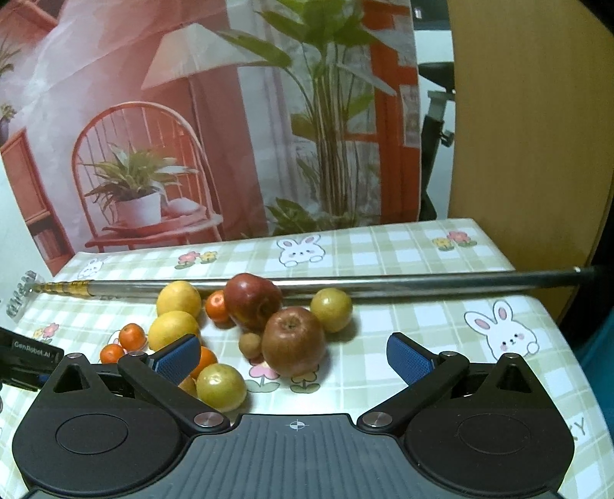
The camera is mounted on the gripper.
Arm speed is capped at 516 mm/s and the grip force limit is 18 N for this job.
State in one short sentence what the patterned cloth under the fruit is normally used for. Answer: It is used to cover and protect a table.
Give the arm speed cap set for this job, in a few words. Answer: 516 mm/s
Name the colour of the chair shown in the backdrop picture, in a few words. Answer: Red or reddish-pink
what is distance of the spot at pixel (175, 63) to the camera
[millimeters] Answer: ~471 mm
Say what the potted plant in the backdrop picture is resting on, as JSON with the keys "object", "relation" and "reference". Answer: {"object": "potted plant", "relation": "on", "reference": "chair"}
